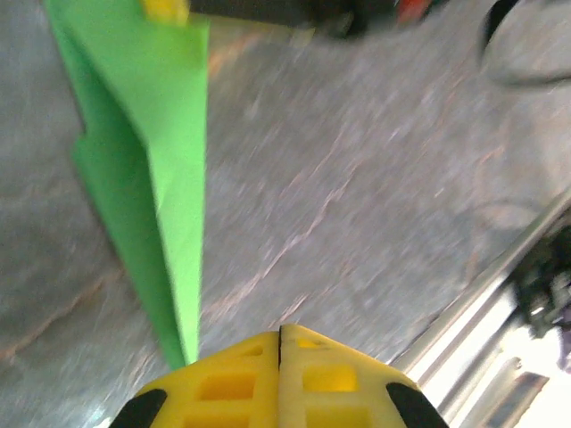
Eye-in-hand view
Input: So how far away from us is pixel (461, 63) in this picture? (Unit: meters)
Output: It's about 0.260 m away.
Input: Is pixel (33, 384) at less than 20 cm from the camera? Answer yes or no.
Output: Yes.
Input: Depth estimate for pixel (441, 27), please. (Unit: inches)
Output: It's roughly 9.7 in from the lens.
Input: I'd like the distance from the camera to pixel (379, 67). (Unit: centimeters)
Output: That's 20.6 cm.
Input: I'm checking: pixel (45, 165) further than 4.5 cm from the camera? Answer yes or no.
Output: Yes.
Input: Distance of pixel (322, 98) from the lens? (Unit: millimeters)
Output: Looks like 179 mm.
